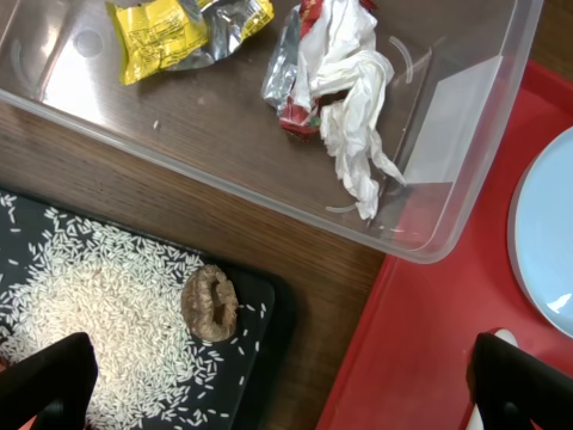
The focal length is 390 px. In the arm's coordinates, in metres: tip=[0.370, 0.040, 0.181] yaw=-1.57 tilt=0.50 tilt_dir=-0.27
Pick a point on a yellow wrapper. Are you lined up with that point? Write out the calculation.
Yellow wrapper: at (161, 34)
Spot straight below the gripper: (246, 267)
Gap right in the picture ≈ -0.059 m
Gap up in the picture ≈ 0.156 m
Picture right, in the arm's axes = (cos(yaw), sin(yaw)) = (cos(-1.57), sin(-1.57)) = (0.001, -1.000)
Picture up, in the arm's axes = (-sin(yaw), cos(yaw)) = (1.000, 0.001)
Move = gap right * picture right + gap up * picture up = -0.059 * (0.001, -1.000) + 0.156 * (1.000, 0.001) = (0.156, 0.059) m
Goal = tip + move = (0.370, 0.040) + (0.156, 0.059) = (0.526, 0.099) m
Length of the move = sqrt(0.156^2 + 0.059^2) = 0.167 m
Lined up (within 0.02 m)? 0.167 >= 0.02, so no
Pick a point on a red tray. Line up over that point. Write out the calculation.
Red tray: at (445, 300)
Spot straight below the gripper: (246, 267)
Gap right in the picture ≈ 0.158 m
Gap up in the picture ≈ -0.027 m
Picture right, in the arm's axes = (cos(yaw), sin(yaw)) = (cos(-1.57), sin(-1.57)) = (0.001, -1.000)
Picture up, in the arm's axes = (-sin(yaw), cos(yaw)) = (1.000, 0.001)
Move = gap right * picture right + gap up * picture up = 0.158 * (0.001, -1.000) + (-0.027) * (1.000, 0.001) = (-0.027, -0.158) m
Goal = tip + move = (0.370, 0.040) + (-0.027, -0.158) = (0.343, -0.118) m
Length of the move = sqrt((-0.027)^2 + (-0.158)^2) = 0.160 m
Lined up before moving (within 0.02 m)? 0.160 >= 0.02, so no
